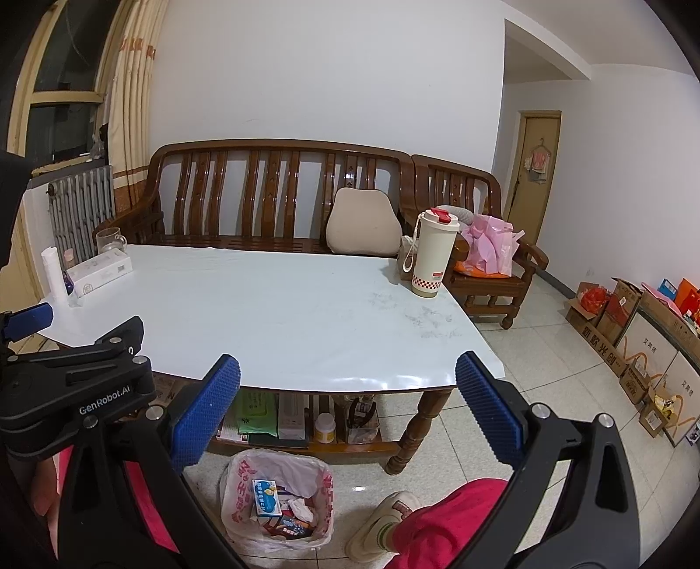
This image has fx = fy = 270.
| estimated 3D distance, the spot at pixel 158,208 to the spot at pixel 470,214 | 2.00 metres |
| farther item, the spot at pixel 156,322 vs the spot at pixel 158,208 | the spot at pixel 158,208 |
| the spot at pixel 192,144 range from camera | 1.30 metres |
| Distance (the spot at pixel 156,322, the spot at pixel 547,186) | 3.43 metres |
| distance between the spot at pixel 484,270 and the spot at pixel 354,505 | 1.16 metres |
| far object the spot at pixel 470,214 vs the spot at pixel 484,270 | the spot at pixel 470,214 |
